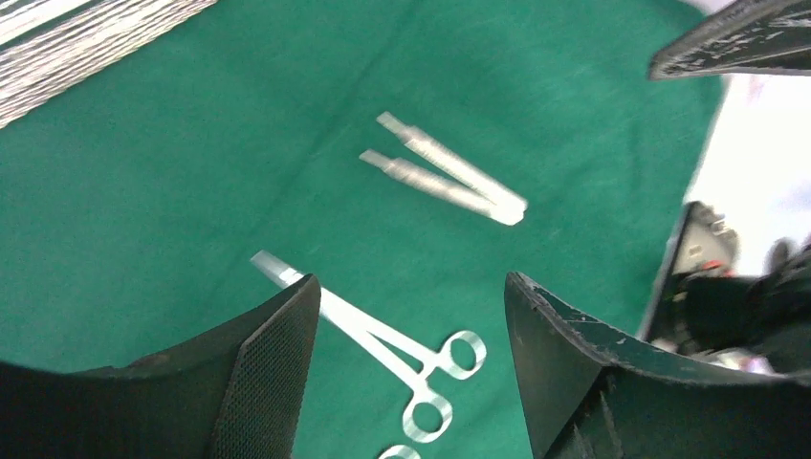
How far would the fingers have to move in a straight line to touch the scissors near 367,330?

around 0.119 m

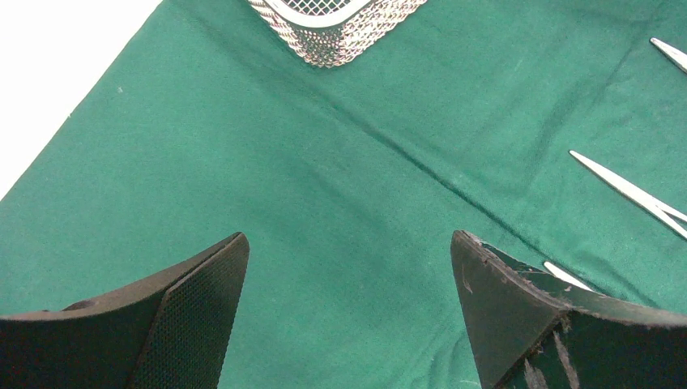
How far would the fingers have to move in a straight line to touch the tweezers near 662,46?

around 0.256 m

